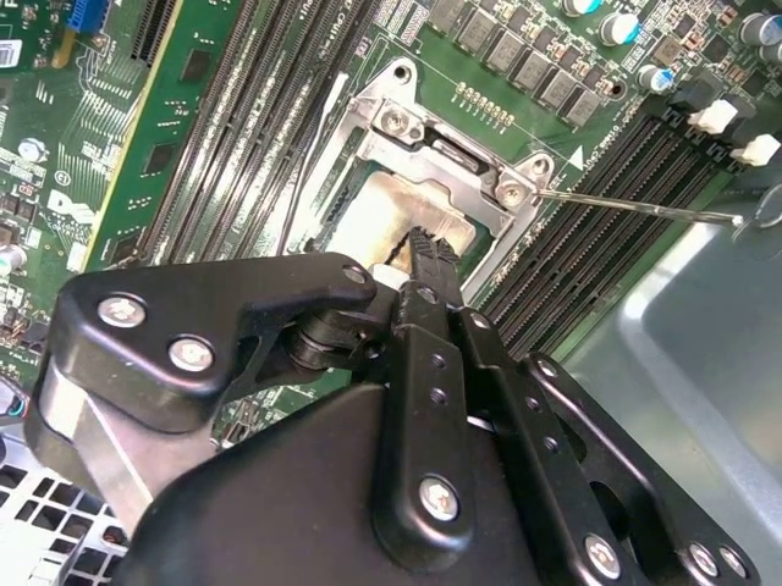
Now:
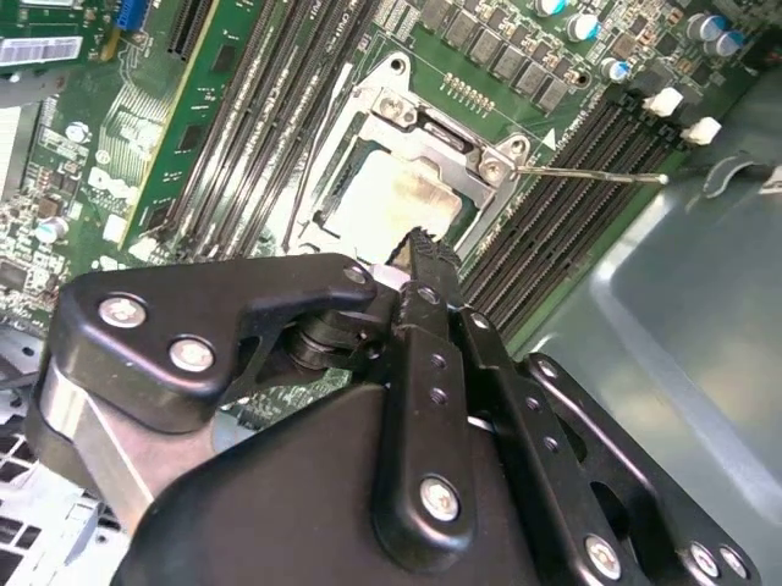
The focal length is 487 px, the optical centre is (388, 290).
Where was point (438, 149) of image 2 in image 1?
[448, 170]
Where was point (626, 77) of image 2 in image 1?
[668, 87]
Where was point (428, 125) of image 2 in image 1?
[437, 142]
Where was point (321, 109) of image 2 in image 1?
[313, 124]
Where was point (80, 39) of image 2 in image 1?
[18, 43]
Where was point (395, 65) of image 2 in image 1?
[399, 73]
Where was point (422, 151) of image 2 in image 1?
[430, 173]
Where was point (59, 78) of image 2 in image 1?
[0, 89]
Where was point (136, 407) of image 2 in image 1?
on the gripper
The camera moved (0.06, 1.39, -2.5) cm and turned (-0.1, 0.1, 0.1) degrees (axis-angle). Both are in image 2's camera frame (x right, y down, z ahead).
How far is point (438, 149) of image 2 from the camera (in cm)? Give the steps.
Same point in image 1: (448, 170)
Lens distortion: small
Corrected for the turn = (448, 170) rotated by (0.1, -0.1, -0.1) degrees = (447, 169)
Disparity in y = 169 - 149 = 20 px
Pixels from centre = 169 - 290 = -121 px
Depth = (focal length * move down - pixels from centre * move ahead) / disparity = (487 * 1.39 - (-121) * (-2.5)) / 20 = (676.93 - 302.5) / 20 = 374.43 / 20 = 18.7 cm
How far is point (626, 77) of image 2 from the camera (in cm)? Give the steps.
Same point in image 1: (668, 87)
Lens distortion: small
Corrected for the turn = (668, 87) rotated by (0.1, -0.1, -0.1) degrees = (667, 86)
Disparity in x = 667 - 626 = 41 px
Pixels from centre = 667 - 388 = 279 px
Depth = (focal length * move right - pixels from centre * move ahead) / disparity = (487 * 0.06 - 279 * (-2.5)) / 41 = (29.22 - (-697.5)) / 41 = 726.72 / 41 = 17.7 cm
